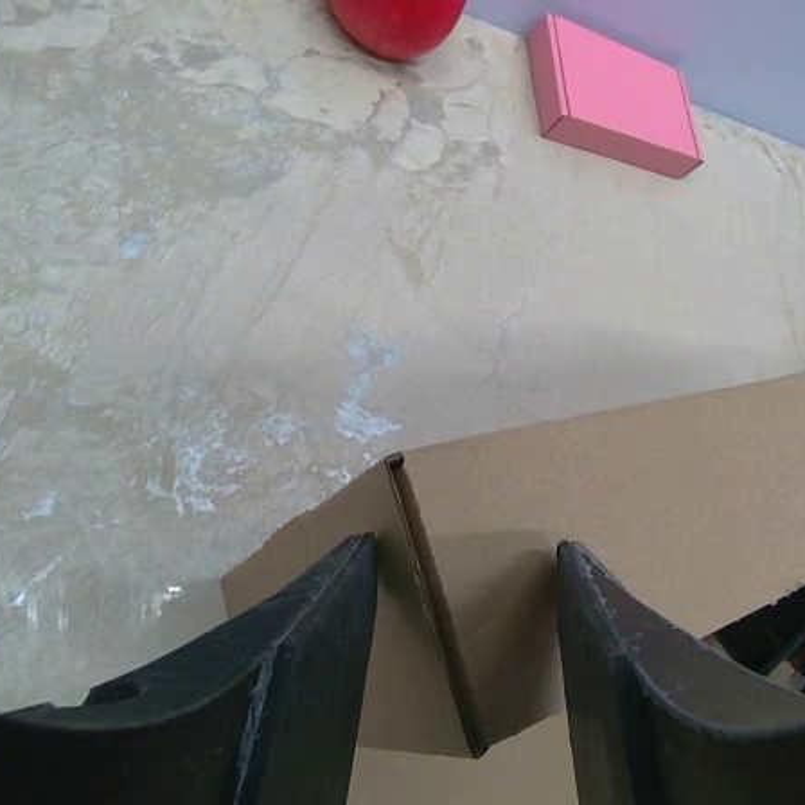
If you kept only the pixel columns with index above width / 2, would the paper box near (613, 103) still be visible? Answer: Yes
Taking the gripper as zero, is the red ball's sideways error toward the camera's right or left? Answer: Left
